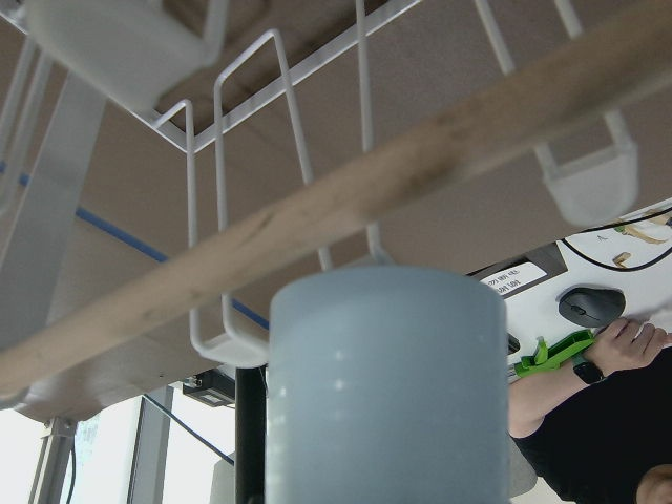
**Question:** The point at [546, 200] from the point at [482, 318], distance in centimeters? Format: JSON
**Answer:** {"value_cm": 29.6}

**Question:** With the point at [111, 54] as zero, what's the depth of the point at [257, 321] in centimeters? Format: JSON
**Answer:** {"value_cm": 40.9}

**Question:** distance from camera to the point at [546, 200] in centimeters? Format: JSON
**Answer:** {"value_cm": 37.2}

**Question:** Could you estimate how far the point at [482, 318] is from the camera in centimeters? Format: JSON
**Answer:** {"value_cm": 11.1}

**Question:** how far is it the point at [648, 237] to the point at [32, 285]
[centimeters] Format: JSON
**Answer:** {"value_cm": 65.3}

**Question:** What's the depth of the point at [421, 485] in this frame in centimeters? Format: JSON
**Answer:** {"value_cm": 10.0}

